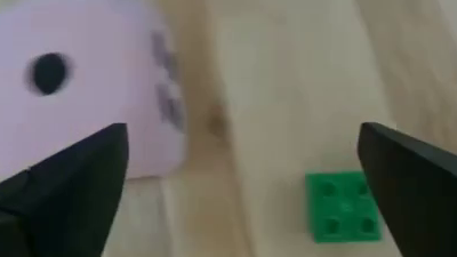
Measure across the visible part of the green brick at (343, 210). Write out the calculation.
Physical span ≈ 3.2 cm
Edge pixels: (341, 171), (345, 242)
Apparent span = sqrt((345 - 341)^2 + (242 - 171)^2) = 71 px
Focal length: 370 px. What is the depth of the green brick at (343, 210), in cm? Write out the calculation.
Distance = focal length * physical span / apparent span = 370 * 3.2 / 71 = 16.7 cm
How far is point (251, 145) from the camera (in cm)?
20.4
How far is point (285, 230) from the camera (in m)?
0.191
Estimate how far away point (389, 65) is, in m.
0.209
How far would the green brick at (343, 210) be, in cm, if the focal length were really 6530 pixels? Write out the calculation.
Distance = focal length * physical span / apparent span = 6530 * 3.2 / 71 = 294.3 cm
